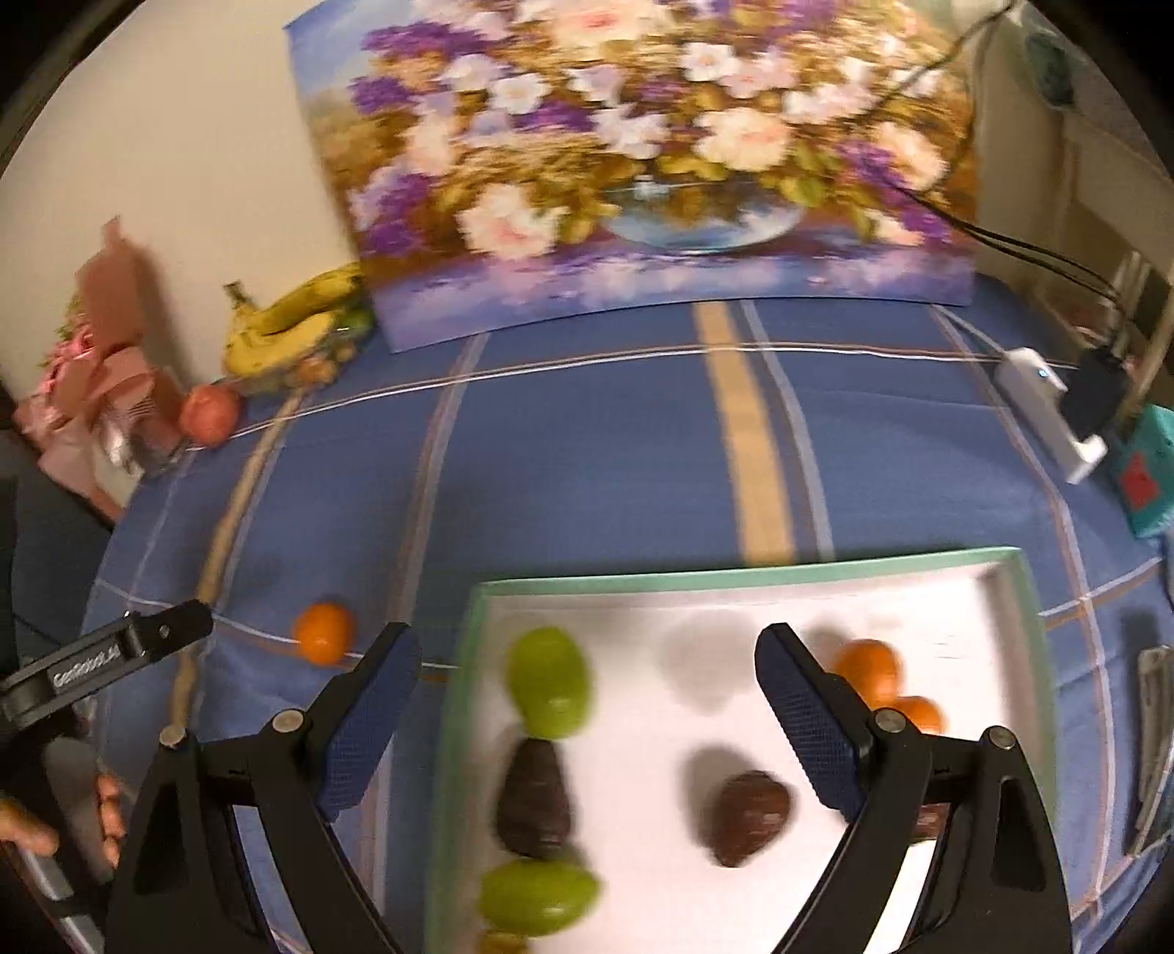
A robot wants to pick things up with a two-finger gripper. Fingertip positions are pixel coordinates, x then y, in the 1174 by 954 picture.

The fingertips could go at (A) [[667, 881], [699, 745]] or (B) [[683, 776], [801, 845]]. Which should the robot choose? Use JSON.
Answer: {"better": "B", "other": "slips"}

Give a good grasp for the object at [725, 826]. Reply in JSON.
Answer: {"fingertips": [[683, 817], [806, 817]]}

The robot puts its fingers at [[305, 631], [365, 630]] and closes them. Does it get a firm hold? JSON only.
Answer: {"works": true}

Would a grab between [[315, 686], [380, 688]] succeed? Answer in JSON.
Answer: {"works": false, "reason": "misses"}

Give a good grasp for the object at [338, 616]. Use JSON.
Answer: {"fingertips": [[315, 682], [350, 596]]}

